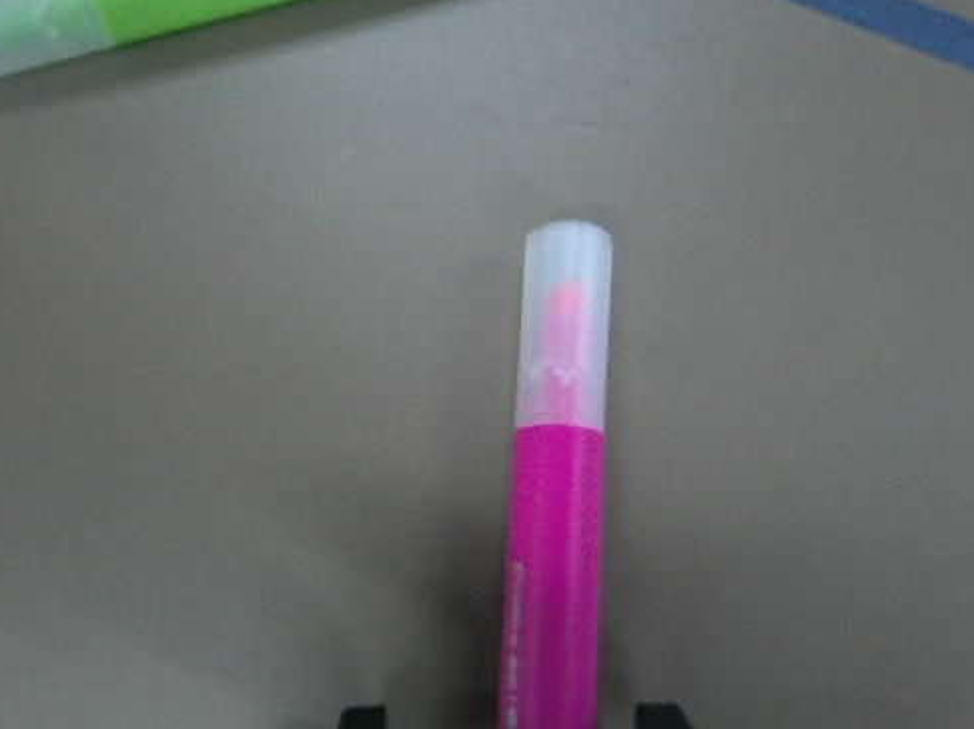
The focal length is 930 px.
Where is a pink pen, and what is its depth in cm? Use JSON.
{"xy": [552, 607], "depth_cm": 15.2}
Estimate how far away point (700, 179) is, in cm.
17.6
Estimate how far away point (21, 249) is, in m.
0.170
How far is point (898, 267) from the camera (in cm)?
17.4
